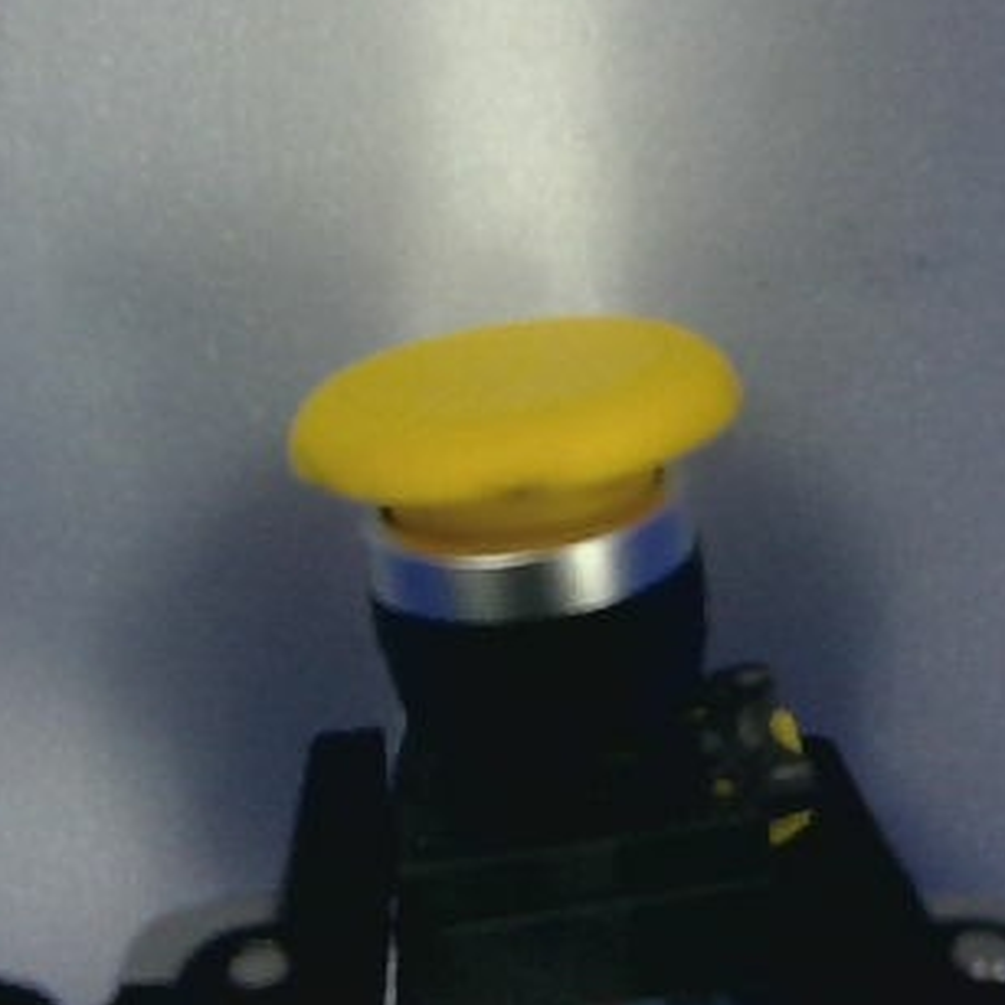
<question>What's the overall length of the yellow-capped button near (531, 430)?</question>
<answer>4.1 cm</answer>
